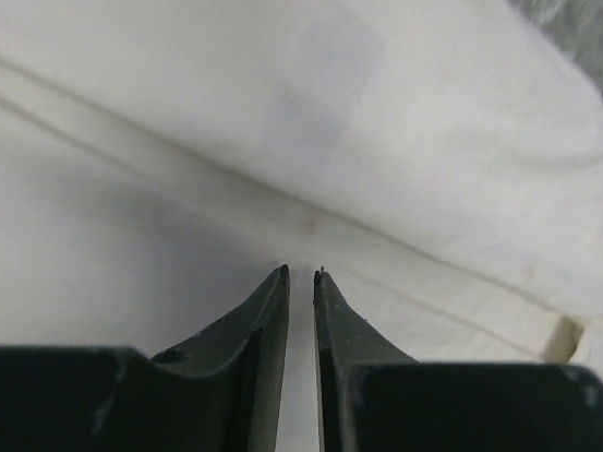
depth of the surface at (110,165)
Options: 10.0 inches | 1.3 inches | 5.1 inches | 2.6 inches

5.1 inches

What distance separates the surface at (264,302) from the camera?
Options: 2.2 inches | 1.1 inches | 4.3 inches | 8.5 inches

4.3 inches

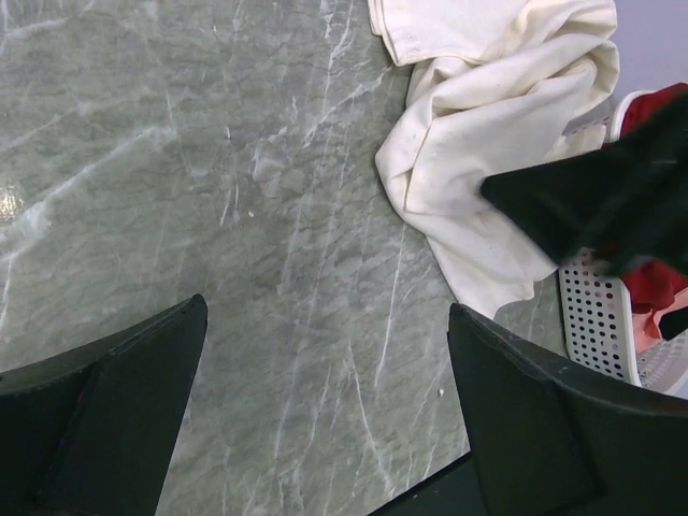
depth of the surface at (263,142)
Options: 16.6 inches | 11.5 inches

11.5 inches

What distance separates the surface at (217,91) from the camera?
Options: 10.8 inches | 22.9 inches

10.8 inches

